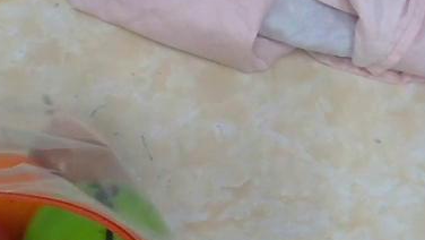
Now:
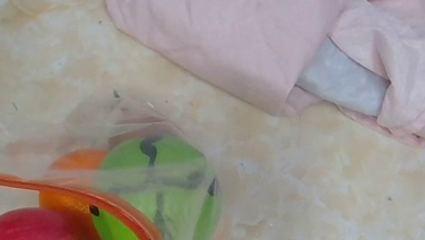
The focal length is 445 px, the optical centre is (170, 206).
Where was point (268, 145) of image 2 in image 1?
[243, 103]
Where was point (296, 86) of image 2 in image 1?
[262, 37]
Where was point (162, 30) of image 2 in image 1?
[117, 0]
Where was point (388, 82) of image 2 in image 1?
[356, 17]
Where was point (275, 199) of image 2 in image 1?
[258, 157]
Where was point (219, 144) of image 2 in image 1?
[193, 109]
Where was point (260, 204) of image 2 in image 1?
[243, 164]
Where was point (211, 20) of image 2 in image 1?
out of view
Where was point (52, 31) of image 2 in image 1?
[10, 20]
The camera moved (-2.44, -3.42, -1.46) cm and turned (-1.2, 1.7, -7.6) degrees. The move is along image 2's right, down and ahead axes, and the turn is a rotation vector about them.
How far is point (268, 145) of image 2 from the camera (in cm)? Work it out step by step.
Same point in image 1: (243, 103)
Lens distortion: small
Without the rotation = (243, 103) rotated by (1.2, -1.7, 7.6) degrees = (243, 103)
Disparity in y = 103 − 145 = -42 px
Pixels from centre = 103 − 206 = -103 px
Depth = (focal length × move down − pixels from centre × move ahead) / disparity = (445 × (-3.42) − (-103) × (-1.46)) / (-42) = (-1521.9 − 150.38) / (-42) = -1672.28 / (-42) = 39.8 cm
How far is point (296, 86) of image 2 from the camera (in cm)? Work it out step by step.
Same point in image 1: (262, 37)
Lens distortion: small
Without the rotation = (262, 37) rotated by (1.2, -1.7, 7.6) degrees = (271, 40)
Disparity in y = 40 − 86 = -46 px
Pixels from centre = 40 − 206 = -166 px
Depth = (focal length × move down − pixels from centre × move ahead) / disparity = (445 × (-3.42) − (-166) × (-1.46)) / (-46) = (-1521.9 − 242.36) / (-46) = -1764.26 / (-46) = 38.4 cm
